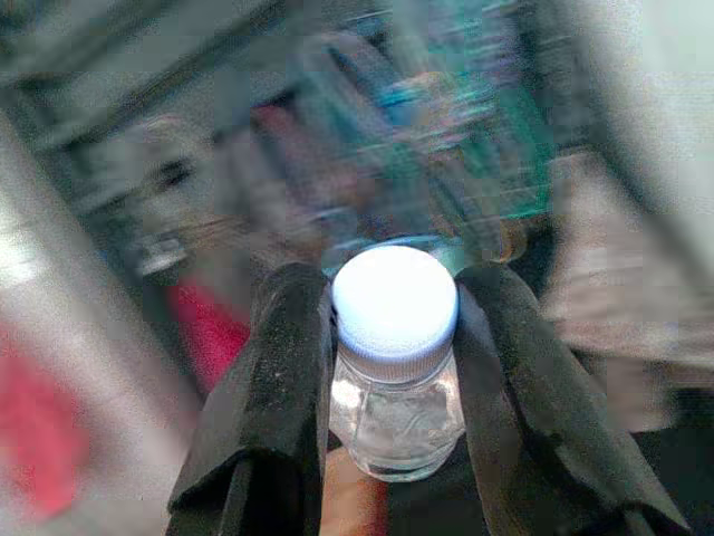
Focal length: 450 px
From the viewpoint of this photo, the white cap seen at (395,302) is 0.092 m away.
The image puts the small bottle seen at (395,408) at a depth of 0.109 m.
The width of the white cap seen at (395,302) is 0.024 m.
